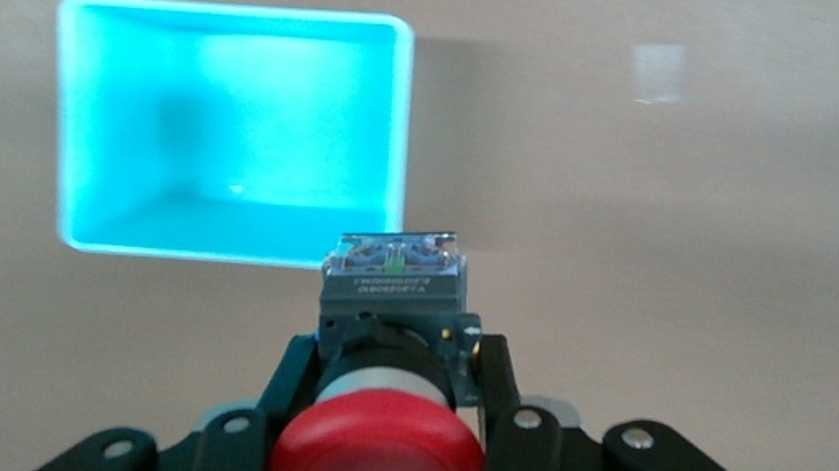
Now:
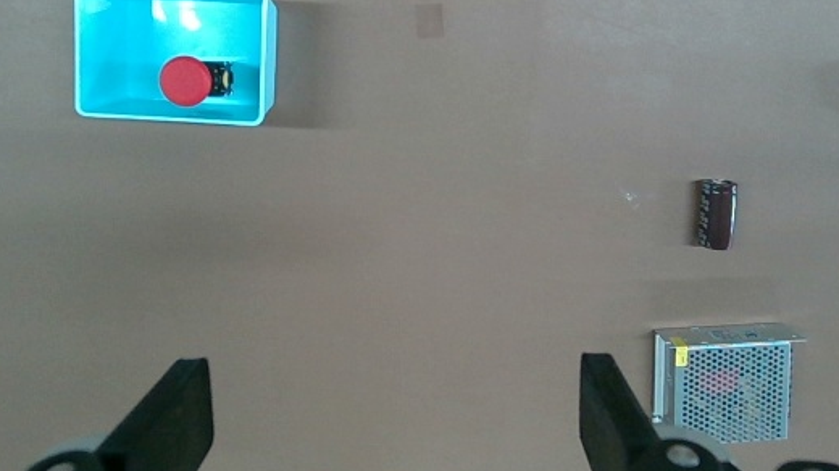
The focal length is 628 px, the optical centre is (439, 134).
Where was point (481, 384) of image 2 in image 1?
out of view
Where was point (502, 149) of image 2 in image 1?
[772, 286]
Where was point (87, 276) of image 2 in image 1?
out of view
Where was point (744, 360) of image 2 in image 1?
out of view
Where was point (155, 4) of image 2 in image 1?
[206, 42]
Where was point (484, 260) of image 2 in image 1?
[732, 464]
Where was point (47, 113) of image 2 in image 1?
[31, 218]
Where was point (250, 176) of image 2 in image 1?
hidden
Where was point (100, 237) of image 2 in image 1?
[113, 415]
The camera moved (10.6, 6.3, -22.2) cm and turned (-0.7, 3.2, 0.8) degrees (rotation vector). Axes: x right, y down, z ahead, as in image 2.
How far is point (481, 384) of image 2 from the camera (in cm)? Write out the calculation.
Same point in image 1: out of view, so can't triangulate
Estimated depth ≈ 59.8 cm
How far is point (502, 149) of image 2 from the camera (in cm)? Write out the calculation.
Same point in image 1: (772, 286)
Lens distortion: small
With the camera's turn undone = (772, 286) rotated by (0.7, -3.2, -0.8) degrees = (729, 270)
Shift in x = 729 − 502 = 227 px
Pixels from centre = 729 − 439 = 290 px
Depth = (focal length × move right − pixels from centre × move ahead) / shift = (628 × 10.6 − 290 × (-22.2)) / 227 = (6656.8 − (-6438)) / 227 = 13094.8 / 227 = 57.7 cm
